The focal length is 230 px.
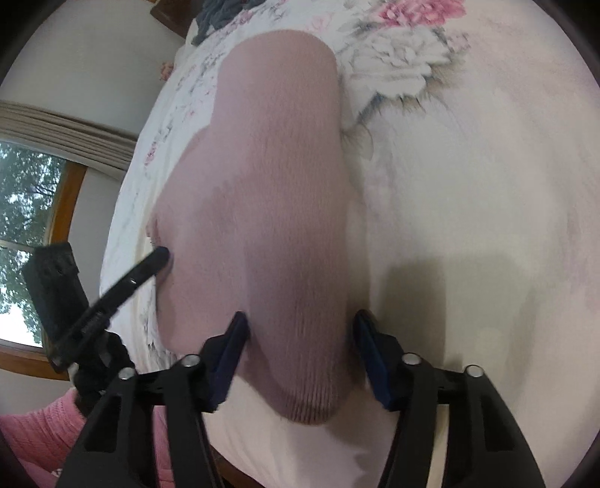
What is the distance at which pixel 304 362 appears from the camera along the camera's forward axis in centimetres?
10.5

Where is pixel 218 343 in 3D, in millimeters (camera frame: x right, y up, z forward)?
(-36, -38, 91)

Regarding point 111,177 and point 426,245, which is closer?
point 426,245

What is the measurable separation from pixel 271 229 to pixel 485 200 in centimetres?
11.9

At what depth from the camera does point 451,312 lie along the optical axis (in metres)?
0.099

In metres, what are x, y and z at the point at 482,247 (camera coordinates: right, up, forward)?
(0.096, 0.004, 0.094)

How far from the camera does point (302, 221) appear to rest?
0.364ft

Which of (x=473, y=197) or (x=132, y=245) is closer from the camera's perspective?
(x=473, y=197)

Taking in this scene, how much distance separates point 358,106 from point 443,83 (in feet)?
0.245

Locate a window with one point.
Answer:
[26, 232]

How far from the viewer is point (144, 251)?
1.336ft

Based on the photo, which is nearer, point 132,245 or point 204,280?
point 204,280

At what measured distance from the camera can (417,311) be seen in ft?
0.364

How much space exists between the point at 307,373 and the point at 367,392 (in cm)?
4.5

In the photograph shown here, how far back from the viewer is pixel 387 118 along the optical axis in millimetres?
139

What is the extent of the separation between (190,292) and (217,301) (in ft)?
0.129

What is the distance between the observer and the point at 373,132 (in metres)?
0.145

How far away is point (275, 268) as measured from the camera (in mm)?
111
